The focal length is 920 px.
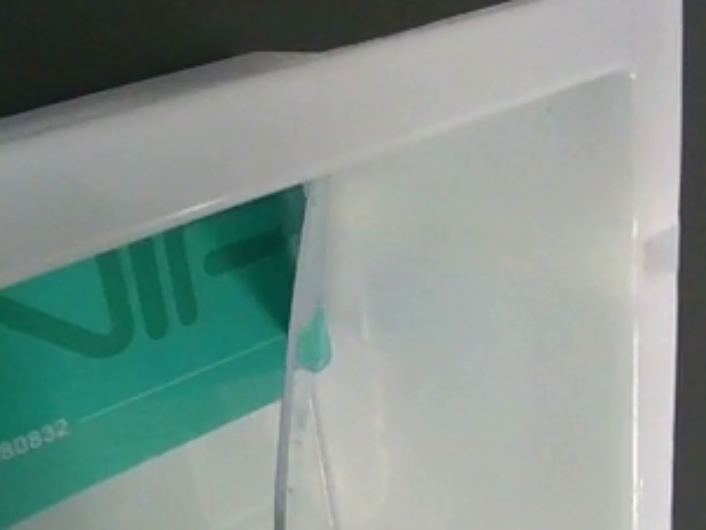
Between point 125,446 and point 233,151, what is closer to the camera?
point 233,151

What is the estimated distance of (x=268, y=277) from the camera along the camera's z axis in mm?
156

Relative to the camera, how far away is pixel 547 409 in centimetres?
14.3

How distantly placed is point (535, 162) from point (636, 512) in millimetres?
54

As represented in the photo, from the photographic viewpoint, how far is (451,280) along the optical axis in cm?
14.9

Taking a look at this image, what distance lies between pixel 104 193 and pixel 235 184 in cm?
1.2

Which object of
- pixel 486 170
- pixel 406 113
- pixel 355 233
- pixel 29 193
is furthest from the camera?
pixel 355 233

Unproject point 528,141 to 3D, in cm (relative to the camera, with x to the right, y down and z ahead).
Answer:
(2.3, -1.6, 12.5)

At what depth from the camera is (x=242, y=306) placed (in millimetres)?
154

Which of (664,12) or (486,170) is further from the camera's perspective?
(486,170)

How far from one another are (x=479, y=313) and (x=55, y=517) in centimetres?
8.2

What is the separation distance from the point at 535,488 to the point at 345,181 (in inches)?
2.37

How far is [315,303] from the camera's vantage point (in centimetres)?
16.5

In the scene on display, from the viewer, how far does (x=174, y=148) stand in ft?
0.243

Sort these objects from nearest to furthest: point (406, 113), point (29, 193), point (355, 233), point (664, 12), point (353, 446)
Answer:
point (29, 193)
point (406, 113)
point (664, 12)
point (355, 233)
point (353, 446)

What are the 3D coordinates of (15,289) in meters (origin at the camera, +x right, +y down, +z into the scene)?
(-0.048, 0.003, 0.128)

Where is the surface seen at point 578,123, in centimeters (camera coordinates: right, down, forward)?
(2.8, -1.7, 11.8)

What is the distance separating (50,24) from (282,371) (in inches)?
2.72

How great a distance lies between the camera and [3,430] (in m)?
0.131

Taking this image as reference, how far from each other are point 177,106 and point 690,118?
216 mm

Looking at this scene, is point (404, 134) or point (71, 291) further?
point (71, 291)

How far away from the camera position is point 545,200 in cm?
12.8

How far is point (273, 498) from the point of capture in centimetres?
18.8
